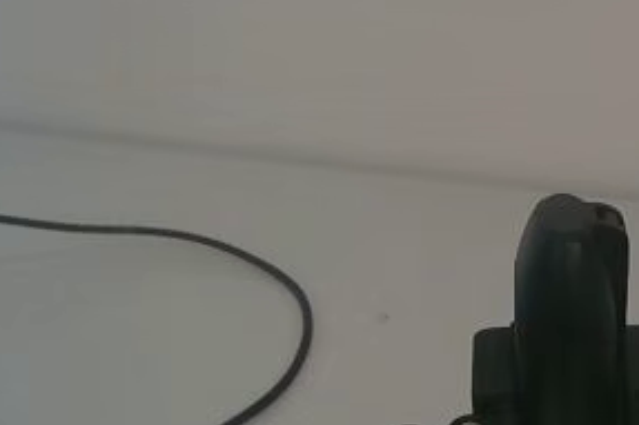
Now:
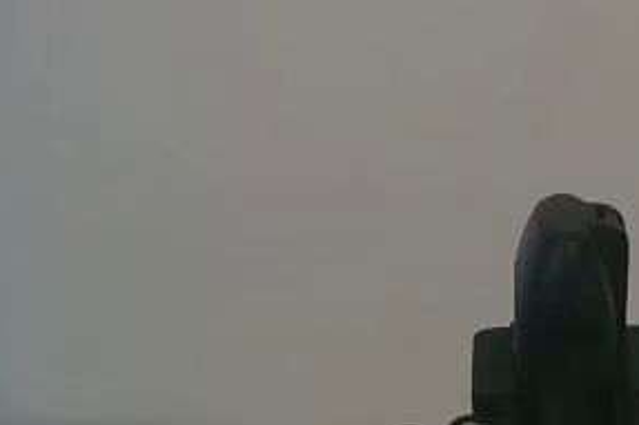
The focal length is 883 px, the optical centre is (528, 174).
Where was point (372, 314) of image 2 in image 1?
out of view
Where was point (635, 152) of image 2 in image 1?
out of view
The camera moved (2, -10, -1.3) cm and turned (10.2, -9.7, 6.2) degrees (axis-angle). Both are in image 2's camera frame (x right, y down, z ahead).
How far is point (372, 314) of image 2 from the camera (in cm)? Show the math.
Match in image 1: out of view, so can't triangulate
Estimated depth ≈ 63.0 cm
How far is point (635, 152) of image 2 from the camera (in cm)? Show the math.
Match in image 1: out of view, so can't triangulate
Estimated depth ≈ 53.3 cm
